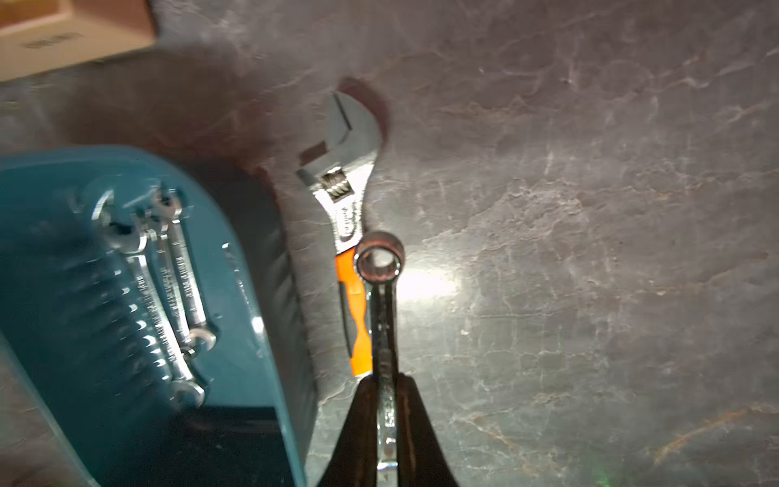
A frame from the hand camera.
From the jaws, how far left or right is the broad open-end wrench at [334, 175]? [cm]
Just about 3.2 centimeters to the left.
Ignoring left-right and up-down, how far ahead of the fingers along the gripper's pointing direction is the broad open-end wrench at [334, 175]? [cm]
That'd be 10.0 centimeters.
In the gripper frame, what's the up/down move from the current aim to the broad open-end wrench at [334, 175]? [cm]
4.7 centimeters up.
